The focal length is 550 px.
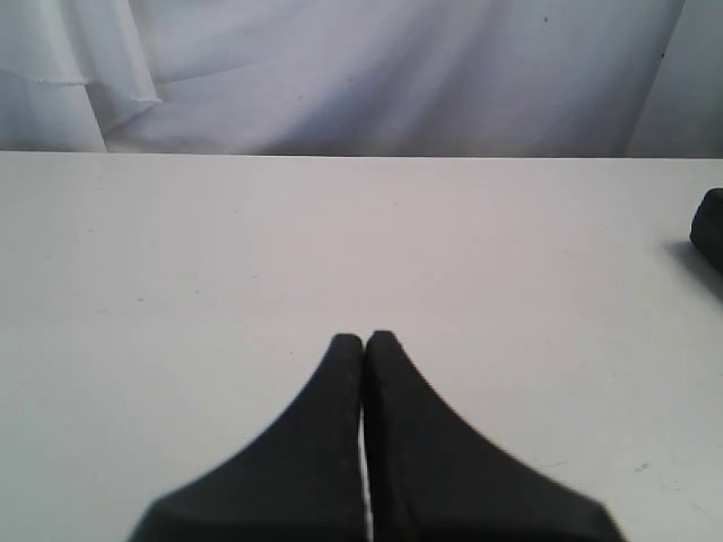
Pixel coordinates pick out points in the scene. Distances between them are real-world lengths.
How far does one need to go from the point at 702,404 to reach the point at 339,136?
60.6 centimetres

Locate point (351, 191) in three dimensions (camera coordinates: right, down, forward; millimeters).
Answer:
(-8, -60, 611)

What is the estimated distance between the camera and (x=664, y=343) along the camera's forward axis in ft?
1.334

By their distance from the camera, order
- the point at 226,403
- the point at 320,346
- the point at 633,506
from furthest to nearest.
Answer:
the point at 320,346
the point at 226,403
the point at 633,506

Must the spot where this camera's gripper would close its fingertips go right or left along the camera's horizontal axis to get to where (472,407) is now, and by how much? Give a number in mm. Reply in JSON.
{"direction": "right", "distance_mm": 70}

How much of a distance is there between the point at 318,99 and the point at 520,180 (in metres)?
0.327

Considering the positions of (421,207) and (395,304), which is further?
(421,207)

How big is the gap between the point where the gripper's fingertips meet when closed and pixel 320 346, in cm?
28.1

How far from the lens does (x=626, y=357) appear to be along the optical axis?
1.290 ft

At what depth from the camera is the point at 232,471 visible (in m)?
0.065

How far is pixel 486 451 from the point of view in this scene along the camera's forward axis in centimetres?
7.2

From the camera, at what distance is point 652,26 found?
31.11 inches

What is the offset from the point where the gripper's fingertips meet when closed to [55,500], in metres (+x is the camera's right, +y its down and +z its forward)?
(-0.161, 0.102, 0.175)

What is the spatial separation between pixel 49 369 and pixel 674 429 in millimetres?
400

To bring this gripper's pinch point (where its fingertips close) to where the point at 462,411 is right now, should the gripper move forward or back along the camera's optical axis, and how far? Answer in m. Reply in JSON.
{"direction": "forward", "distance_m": 0.229}

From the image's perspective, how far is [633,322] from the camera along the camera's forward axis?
16.77 inches

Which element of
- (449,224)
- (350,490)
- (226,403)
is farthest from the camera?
(449,224)

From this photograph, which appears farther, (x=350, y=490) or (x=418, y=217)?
(x=418, y=217)

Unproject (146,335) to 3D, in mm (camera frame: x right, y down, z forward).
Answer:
(-154, 65, 404)

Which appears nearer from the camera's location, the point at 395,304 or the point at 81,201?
the point at 395,304

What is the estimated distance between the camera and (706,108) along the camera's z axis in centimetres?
82.7

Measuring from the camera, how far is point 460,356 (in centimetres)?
39.0

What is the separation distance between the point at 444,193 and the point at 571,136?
1.230 feet

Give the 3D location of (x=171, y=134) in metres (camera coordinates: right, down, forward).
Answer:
(-0.283, -0.167, 0.839)

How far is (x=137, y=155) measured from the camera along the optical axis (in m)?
0.688

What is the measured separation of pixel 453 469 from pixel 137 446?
0.305 meters

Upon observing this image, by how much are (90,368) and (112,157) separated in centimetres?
37.7
